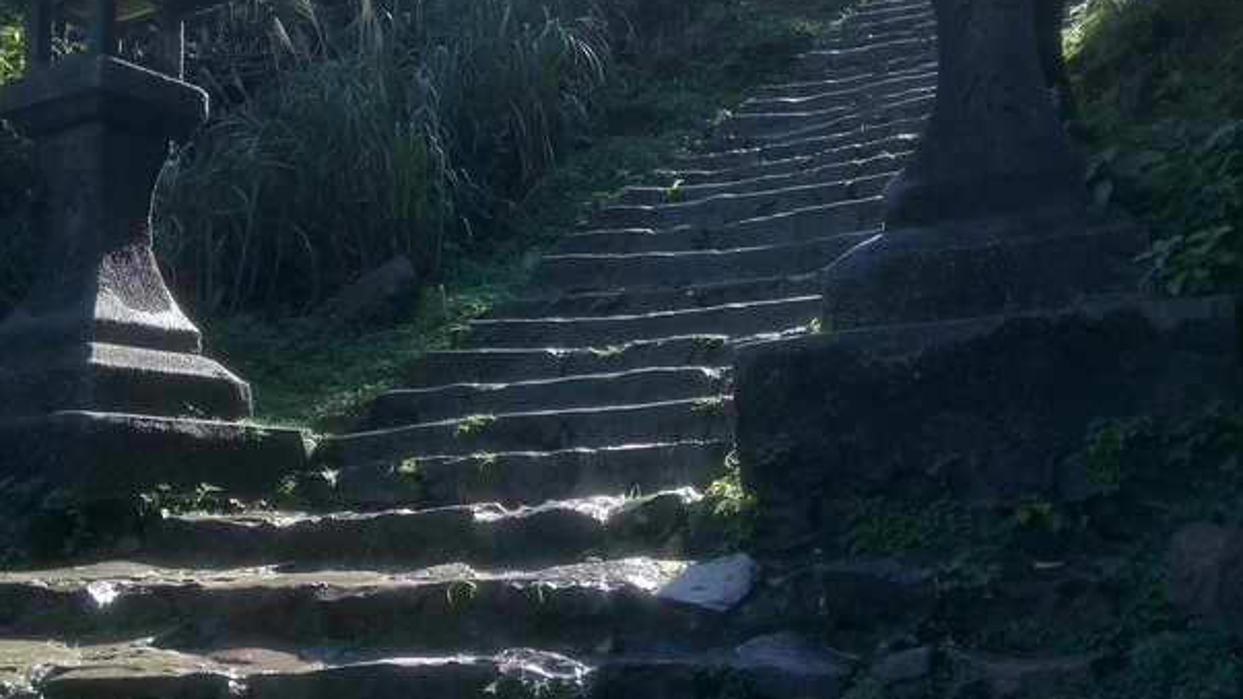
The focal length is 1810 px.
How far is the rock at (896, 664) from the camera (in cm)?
362.5
